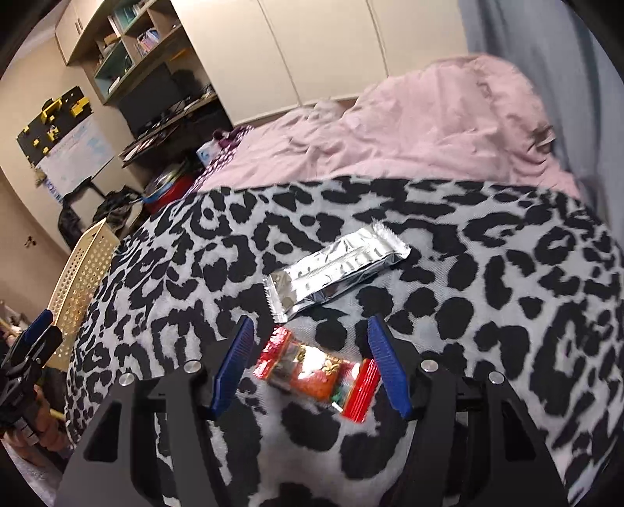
Tell me if pixel <437, 70> is beyond 27 centimetres from the camera. Yes
Who's closer to the camera, pixel <335, 212> or pixel <301, 406>? Answer in a sentence. Pixel <301, 406> is the nearer one.
Can you measure pixel <438, 151> to pixel <116, 318>? Tell me briefly. Around 59.2 centimetres.
what is distance of pixel <499, 130> to the camera
Answer in a sentence. I'd say 37.1 centimetres.
Looking at this photo, what's the depth of pixel <116, 318>? Answer in a sentence. Pixel <116, 318> sits about 20.8 centimetres away.
